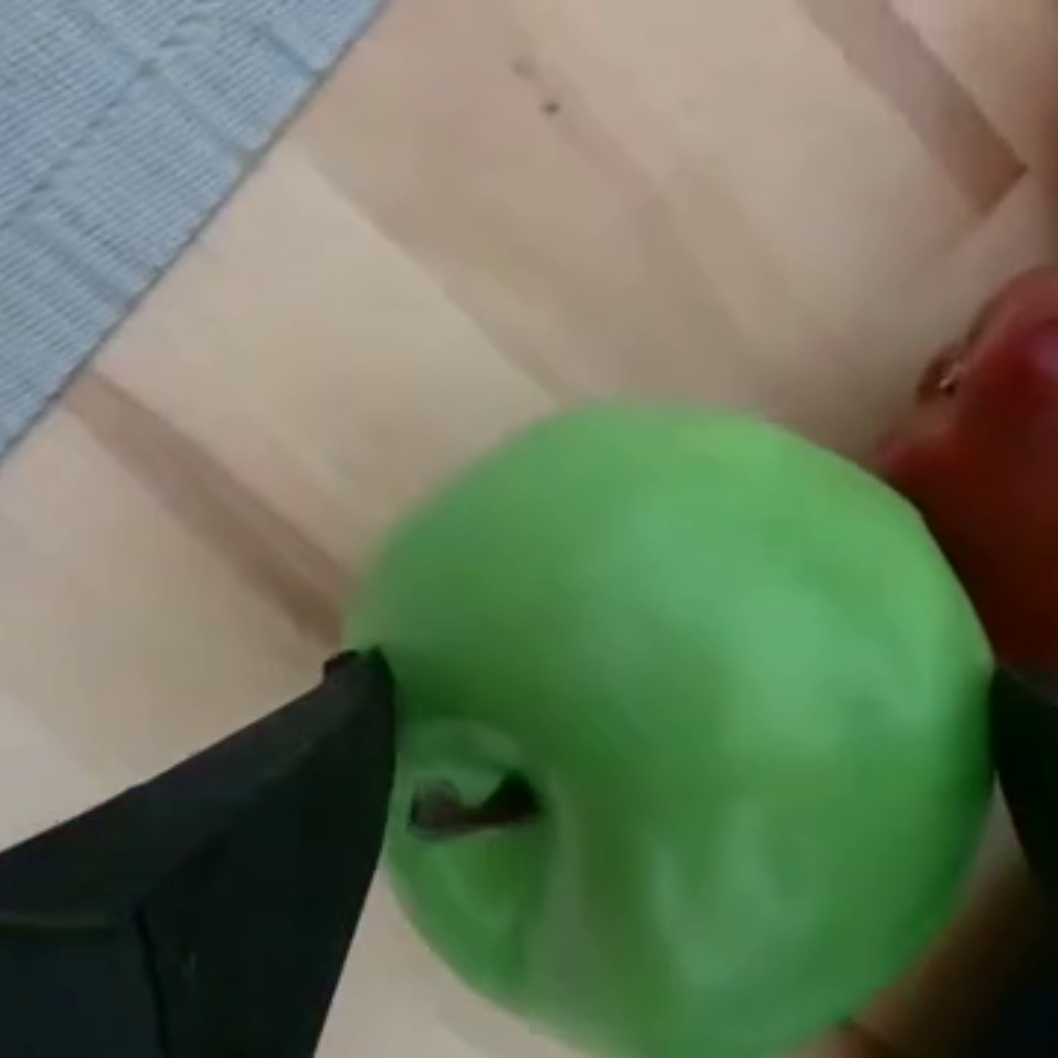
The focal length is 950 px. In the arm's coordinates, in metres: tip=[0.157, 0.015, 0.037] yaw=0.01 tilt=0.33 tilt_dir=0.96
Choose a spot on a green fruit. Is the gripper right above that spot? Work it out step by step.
Green fruit: pixel (665, 615)
Spot straight below the gripper: (708, 697)
Offset right in the image ≈ -0.008 m
Offset up in the image ≈ 0.012 m
Image right, in the arm's axes = (cos(yaw), sin(yaw)) = (cos(0.01), sin(0.01)) = (1.000, 0.010)
Image up, in the arm's axes = (-sin(yaw), cos(yaw)) = (-0.010, 1.000)
Move = offset right × image right + offset up × image up = -0.008 × (1.000, 0.010) + 0.012 × (-0.010, 1.000) = (-0.008, 0.012) m
Goal = tip + move = (0.157, 0.015) + (-0.008, 0.012) = (0.149, 0.027) m
Length of the move = √((-0.008)² + 0.012²) = 0.014 m
Lined up (within 0.02 m)? 0.014 < 0.02, so yes
